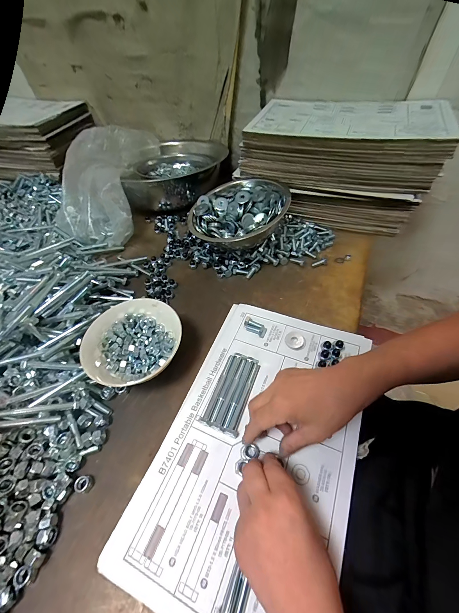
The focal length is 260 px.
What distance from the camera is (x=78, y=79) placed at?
826mm

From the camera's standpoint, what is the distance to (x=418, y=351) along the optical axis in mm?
287

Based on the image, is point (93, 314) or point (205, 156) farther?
point (205, 156)

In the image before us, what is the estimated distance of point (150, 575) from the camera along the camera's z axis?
26.0 centimetres

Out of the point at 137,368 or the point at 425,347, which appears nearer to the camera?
the point at 425,347

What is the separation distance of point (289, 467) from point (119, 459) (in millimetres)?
221

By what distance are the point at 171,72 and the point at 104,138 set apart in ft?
0.823

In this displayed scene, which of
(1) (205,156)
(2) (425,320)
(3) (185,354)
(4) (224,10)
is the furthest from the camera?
(2) (425,320)

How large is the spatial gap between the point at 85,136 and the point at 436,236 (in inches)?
41.17

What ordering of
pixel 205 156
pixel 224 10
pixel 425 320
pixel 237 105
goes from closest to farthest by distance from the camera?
pixel 224 10
pixel 237 105
pixel 205 156
pixel 425 320

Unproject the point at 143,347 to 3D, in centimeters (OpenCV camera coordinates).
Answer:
(-13.8, 6.6, 41.1)

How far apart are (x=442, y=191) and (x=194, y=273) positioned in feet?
2.311

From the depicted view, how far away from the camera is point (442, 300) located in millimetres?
959

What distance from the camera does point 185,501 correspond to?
11.75 inches

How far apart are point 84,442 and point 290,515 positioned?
27.7cm

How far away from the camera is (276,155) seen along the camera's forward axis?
21.74 inches

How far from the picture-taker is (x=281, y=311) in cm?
48.3

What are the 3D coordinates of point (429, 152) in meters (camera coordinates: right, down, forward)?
(0.357, -0.273, 0.460)

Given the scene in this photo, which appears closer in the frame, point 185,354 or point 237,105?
point 185,354

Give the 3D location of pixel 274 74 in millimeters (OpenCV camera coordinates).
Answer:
(108, -554, 620)

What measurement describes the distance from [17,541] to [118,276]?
1.357 ft

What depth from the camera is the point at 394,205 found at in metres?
0.532

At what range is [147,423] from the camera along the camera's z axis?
14.54 inches
